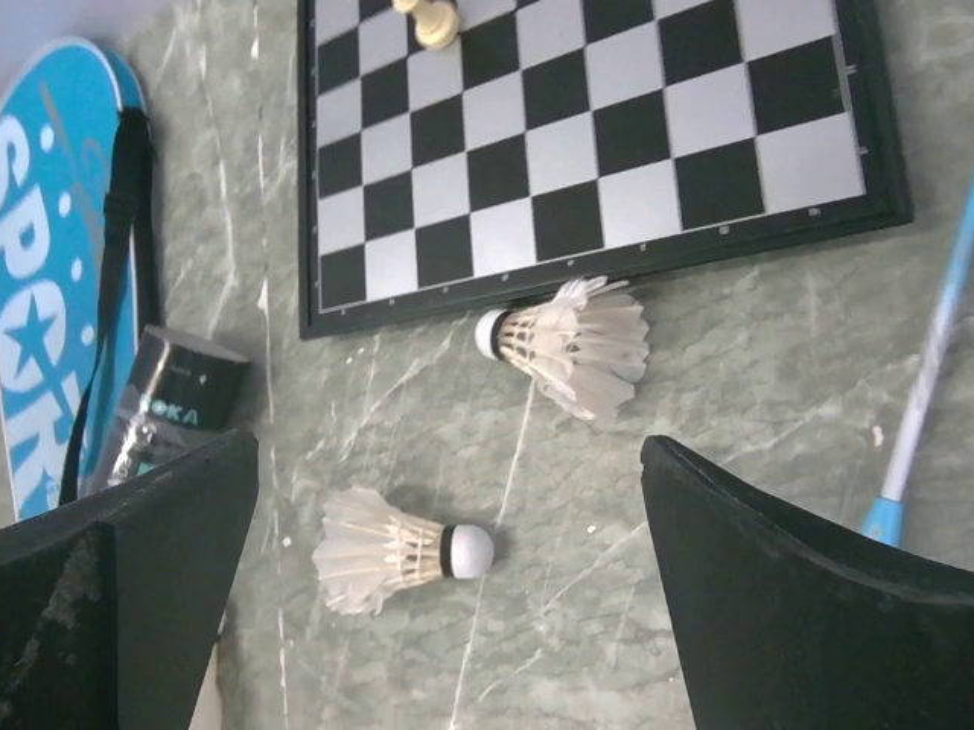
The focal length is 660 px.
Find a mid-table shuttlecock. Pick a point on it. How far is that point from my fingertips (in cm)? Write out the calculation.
Where the fingertips would meet: at (445, 445), depth: about 14.9 cm
Mid-table shuttlecock: at (385, 551), depth: about 33.0 cm
Forward = object depth - fingertip depth = 33.0 - 14.9 = 18.1 cm
Right of the fingertips: about -3.7 cm
Down from the fingertips: about 7.6 cm
Straight-line distance = sqrt(forward^2 + right^2 + down^2) = sqrt(18.1^2 + (-3.7)^2 + 7.6^2) = 20.0 cm
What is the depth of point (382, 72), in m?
0.395
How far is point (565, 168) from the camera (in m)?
0.328
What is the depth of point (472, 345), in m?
0.367
